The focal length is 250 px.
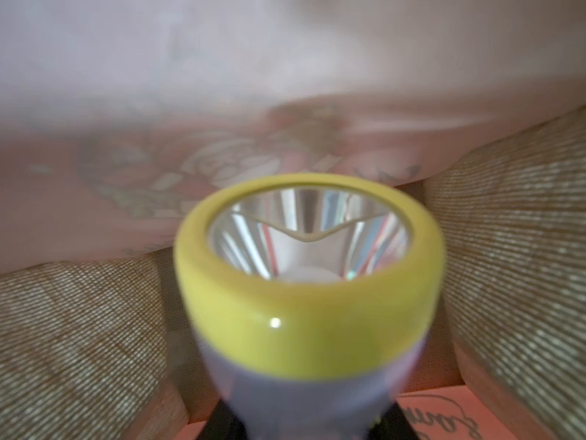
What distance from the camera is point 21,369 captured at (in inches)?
3.41

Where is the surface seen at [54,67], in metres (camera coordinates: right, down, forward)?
(-0.045, -0.027, 0.050)

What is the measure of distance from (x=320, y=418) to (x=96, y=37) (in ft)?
0.30

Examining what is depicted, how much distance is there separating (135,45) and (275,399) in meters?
0.08

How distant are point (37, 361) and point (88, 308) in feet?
0.09

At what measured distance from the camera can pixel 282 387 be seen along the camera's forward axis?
0.06 metres

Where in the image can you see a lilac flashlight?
(308, 305)

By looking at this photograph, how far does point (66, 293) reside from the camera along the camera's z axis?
113 mm

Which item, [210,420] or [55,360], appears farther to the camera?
[55,360]

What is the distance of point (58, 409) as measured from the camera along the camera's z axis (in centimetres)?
8.7

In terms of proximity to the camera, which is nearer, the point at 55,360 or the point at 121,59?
the point at 121,59

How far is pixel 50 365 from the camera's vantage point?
9.3 centimetres

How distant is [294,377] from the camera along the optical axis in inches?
2.44

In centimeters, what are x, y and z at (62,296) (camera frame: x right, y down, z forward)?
(-9.8, 3.1, 11.0)

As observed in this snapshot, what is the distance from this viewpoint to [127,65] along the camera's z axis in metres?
0.05

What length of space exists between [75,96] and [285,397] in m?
0.08

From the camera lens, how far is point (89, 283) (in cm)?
12.3
